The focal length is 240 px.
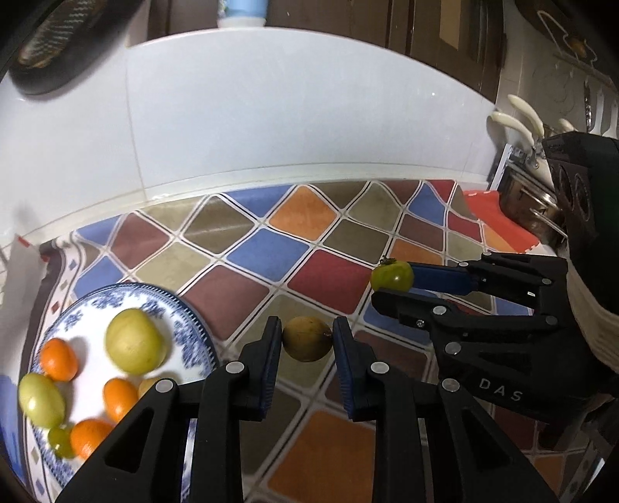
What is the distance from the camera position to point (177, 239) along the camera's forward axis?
260mm

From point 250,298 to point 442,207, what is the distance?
362 millimetres

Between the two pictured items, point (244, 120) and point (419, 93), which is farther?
point (419, 93)

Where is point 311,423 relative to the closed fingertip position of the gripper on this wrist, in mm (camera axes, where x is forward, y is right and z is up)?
(3, 3, -72)

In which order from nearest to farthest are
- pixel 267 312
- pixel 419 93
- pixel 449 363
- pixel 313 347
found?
pixel 449 363
pixel 313 347
pixel 267 312
pixel 419 93

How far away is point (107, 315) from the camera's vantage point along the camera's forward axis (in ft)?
0.538

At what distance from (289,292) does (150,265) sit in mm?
163

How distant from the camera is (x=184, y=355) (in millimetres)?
151

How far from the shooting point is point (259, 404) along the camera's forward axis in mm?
65

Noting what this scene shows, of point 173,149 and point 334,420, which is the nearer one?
point 334,420

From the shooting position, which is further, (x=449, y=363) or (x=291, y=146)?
(x=291, y=146)

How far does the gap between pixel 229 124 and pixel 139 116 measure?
0.371ft

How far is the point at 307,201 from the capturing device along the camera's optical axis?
296 mm

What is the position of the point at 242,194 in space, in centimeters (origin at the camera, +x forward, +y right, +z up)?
(26.9, -7.7, 8.2)

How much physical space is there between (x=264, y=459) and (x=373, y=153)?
15.15 inches

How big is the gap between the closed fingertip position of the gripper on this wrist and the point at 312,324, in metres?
0.014

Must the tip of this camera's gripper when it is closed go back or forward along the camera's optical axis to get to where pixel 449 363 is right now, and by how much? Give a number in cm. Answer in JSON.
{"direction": "back", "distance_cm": 5.2}

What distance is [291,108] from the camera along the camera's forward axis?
0.246 metres

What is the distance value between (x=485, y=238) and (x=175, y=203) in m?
0.472

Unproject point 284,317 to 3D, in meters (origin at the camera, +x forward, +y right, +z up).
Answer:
(0.197, -0.019, -0.046)

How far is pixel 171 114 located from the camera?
0.196m

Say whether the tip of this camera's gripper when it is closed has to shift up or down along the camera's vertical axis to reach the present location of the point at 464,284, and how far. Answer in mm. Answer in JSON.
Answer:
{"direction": "up", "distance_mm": 21}

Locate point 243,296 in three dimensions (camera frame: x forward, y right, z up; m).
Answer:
(0.210, -0.058, -0.030)

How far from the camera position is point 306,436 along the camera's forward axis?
0.413 feet

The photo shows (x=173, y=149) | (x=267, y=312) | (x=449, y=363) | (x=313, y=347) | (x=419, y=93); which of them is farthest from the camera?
(x=419, y=93)

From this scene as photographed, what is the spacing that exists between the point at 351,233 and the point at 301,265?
0.291 ft

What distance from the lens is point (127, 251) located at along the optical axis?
237 millimetres
